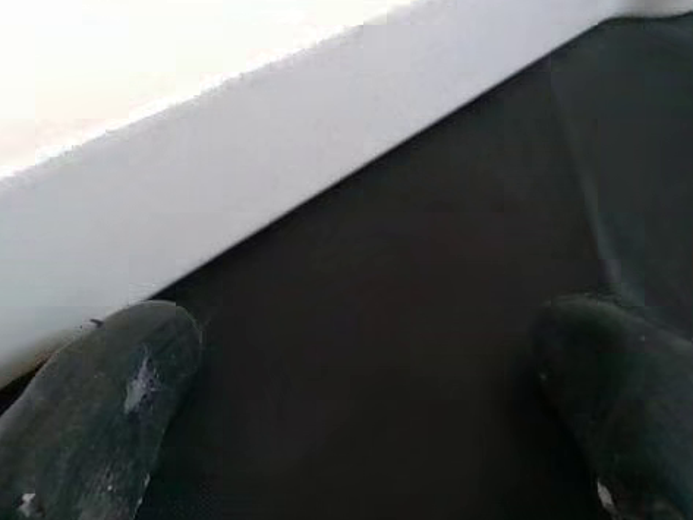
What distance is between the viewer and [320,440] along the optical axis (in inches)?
3.85

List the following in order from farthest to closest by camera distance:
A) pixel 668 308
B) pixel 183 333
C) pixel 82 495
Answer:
pixel 668 308
pixel 183 333
pixel 82 495

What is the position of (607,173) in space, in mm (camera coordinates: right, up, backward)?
(66, 22, -155)

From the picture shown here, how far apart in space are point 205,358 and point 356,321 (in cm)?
3.0

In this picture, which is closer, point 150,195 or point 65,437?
point 65,437

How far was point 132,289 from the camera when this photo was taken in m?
0.106

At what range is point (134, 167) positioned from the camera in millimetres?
91

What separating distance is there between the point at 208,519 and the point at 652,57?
0.195 metres

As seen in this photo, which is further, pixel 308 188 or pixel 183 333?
pixel 308 188

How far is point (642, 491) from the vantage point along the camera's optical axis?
0.066 metres

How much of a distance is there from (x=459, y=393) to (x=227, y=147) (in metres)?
0.059

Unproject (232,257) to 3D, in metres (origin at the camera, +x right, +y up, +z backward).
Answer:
(-0.023, 0.001, -0.119)

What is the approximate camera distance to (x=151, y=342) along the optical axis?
78 mm

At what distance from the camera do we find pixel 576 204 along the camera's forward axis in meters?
0.145

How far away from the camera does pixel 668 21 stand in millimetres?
214

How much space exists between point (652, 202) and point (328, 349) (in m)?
0.090

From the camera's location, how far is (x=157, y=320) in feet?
0.270

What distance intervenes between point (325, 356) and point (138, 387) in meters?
0.043

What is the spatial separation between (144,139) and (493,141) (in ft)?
0.331

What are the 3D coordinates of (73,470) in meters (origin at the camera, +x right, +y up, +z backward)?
(-0.028, -0.022, -0.059)

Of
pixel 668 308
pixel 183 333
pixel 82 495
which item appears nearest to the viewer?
pixel 82 495

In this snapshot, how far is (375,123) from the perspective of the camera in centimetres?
14.0

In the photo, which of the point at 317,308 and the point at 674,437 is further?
the point at 317,308
